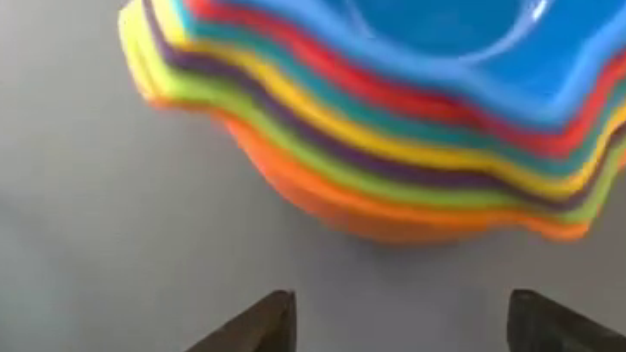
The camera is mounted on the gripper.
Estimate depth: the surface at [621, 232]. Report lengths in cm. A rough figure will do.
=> Roughly 12 centimeters from the viewpoint.
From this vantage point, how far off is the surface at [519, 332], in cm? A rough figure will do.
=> That's 9 centimeters.
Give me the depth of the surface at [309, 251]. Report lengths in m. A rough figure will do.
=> Approximately 0.13 meters.
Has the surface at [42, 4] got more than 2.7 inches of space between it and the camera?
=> Yes.
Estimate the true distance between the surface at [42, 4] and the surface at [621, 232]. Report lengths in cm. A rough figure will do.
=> Approximately 16 centimeters.
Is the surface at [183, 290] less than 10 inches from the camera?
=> Yes.
